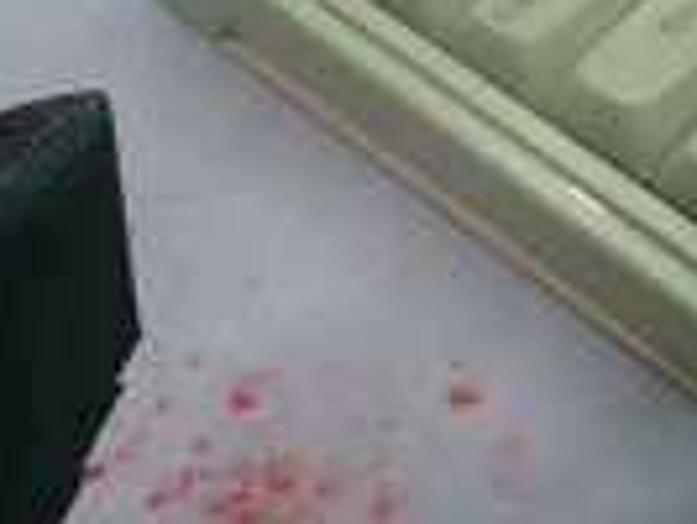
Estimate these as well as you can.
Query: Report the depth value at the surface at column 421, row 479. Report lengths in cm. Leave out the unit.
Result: 15.1
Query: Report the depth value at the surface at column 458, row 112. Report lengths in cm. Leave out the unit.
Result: 15.3
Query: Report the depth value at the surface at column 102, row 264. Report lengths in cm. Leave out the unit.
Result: 10.2
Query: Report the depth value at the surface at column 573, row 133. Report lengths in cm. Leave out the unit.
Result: 14.3
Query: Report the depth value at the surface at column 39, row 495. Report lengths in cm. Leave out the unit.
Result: 9.0
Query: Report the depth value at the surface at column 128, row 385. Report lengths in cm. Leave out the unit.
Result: 17.4
